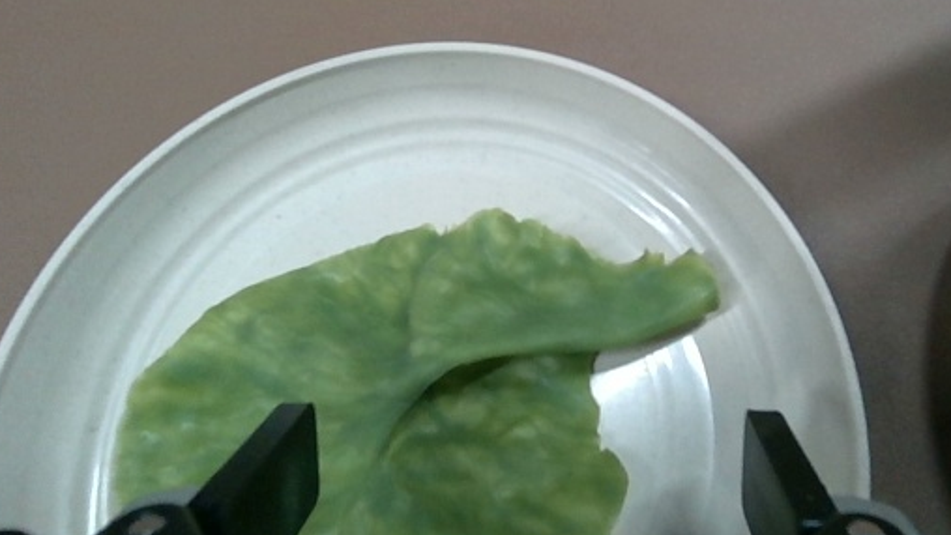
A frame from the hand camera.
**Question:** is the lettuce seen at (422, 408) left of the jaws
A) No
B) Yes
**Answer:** B) Yes

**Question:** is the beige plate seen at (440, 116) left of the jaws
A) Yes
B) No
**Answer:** A) Yes

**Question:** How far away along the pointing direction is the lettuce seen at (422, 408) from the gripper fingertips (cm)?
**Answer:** 1.3 cm

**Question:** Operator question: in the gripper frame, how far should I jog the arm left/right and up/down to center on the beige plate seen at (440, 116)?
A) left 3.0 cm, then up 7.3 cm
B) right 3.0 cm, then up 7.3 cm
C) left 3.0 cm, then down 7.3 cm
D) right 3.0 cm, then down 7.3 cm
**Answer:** A) left 3.0 cm, then up 7.3 cm

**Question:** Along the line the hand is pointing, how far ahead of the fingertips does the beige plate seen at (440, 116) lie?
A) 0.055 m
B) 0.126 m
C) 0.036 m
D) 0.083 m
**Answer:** A) 0.055 m

